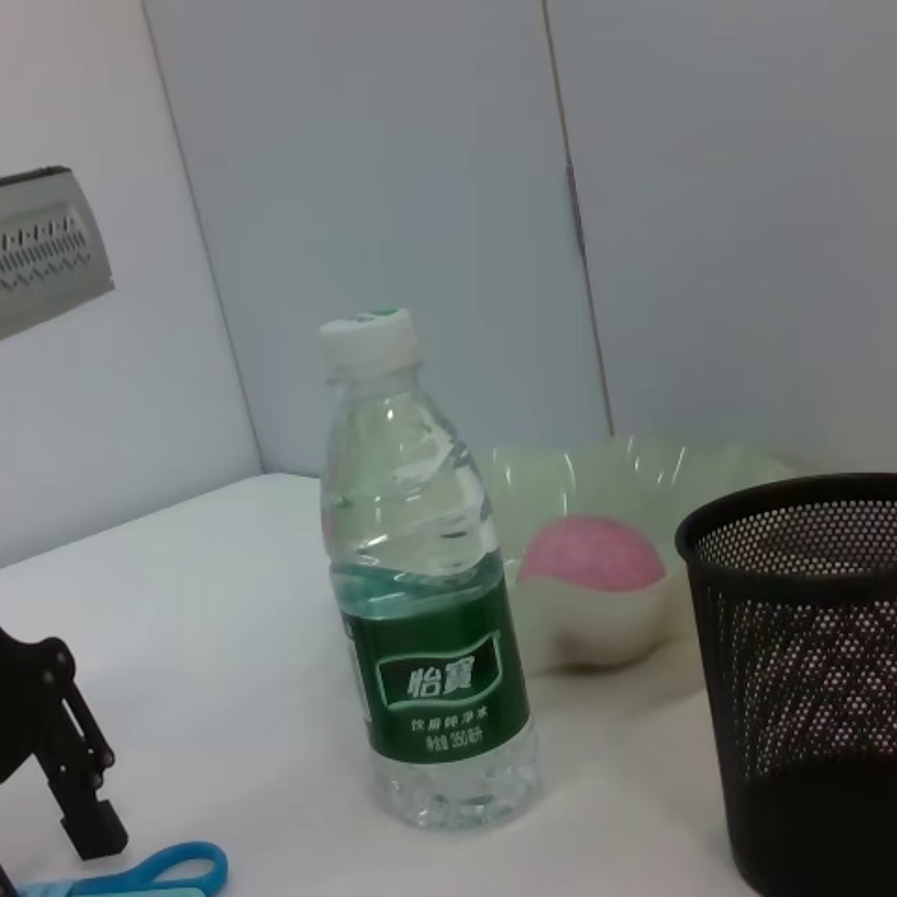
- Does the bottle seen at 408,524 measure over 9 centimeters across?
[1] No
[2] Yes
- [1] No
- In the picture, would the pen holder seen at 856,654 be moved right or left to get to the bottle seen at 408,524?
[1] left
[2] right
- [1] left
